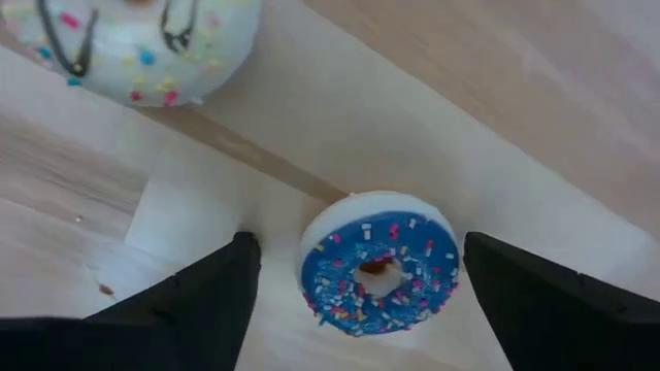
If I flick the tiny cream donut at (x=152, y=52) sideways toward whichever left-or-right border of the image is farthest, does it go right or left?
Right
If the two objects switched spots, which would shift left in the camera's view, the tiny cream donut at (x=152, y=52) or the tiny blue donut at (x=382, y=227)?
The tiny blue donut
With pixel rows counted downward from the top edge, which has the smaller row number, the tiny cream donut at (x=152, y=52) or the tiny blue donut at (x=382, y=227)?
The tiny cream donut
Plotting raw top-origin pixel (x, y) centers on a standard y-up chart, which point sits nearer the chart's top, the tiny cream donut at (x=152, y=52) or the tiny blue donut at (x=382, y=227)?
The tiny blue donut
